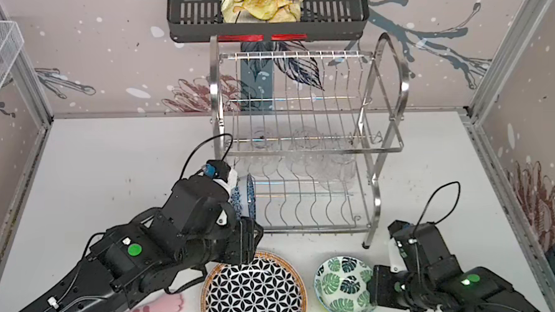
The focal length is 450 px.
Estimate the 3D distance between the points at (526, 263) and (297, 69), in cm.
68.3
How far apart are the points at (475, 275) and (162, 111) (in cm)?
88.8
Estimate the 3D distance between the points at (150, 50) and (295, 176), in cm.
47.3
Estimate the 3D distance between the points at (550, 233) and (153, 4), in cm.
102.0
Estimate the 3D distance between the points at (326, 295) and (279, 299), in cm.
9.2
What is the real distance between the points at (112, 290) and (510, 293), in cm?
49.0
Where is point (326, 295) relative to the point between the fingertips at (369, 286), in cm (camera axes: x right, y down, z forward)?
-8.0, 2.0, 0.7
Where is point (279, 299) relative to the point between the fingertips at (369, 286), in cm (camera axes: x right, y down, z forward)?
-17.0, 3.3, 2.0
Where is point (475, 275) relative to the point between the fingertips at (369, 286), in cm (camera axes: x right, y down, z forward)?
7.3, -8.7, -24.2
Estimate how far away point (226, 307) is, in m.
0.876
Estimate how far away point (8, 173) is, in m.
1.168
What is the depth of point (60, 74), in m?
1.185
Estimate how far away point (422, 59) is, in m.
1.156
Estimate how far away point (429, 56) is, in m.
1.152
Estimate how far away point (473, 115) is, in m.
1.265
